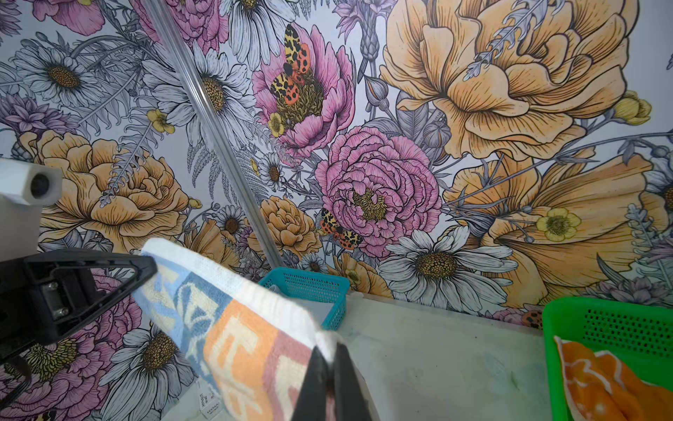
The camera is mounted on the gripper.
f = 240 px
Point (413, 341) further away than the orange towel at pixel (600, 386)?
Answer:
yes
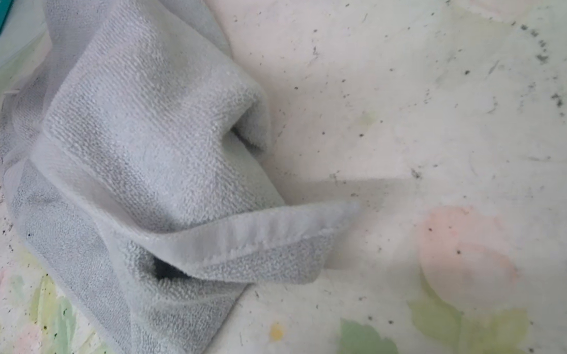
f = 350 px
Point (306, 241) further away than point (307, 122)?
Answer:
no
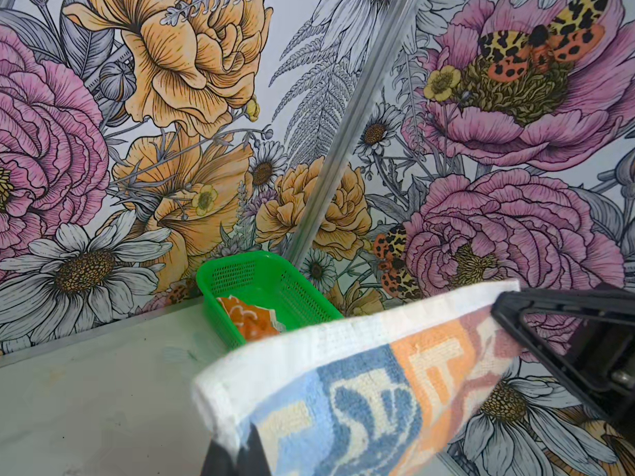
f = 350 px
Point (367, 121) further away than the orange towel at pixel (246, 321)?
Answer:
yes
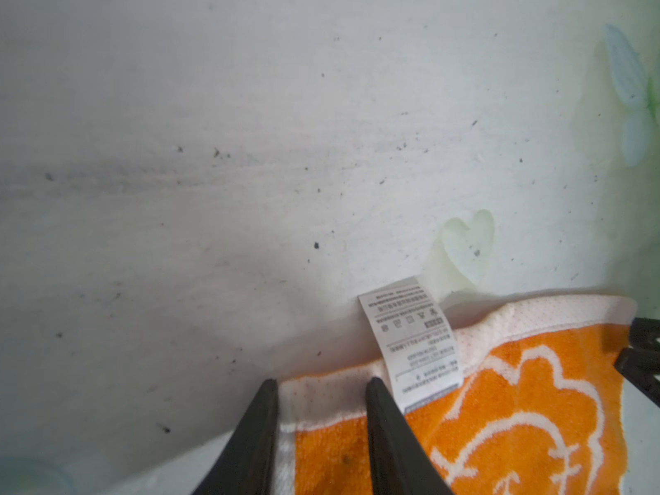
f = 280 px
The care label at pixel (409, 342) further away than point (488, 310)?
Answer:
no
